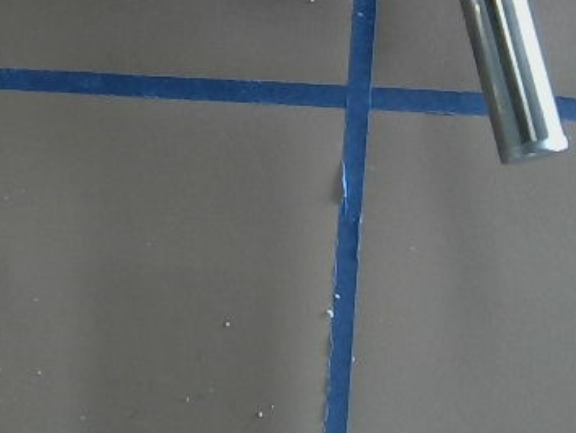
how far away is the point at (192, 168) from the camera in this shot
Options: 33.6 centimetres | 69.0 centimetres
33.6 centimetres
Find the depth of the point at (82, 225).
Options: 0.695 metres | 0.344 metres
0.344 metres
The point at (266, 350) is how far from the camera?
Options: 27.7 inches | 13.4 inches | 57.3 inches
13.4 inches
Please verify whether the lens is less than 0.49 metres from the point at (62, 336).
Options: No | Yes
Yes
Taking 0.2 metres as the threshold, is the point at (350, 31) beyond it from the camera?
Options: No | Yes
Yes
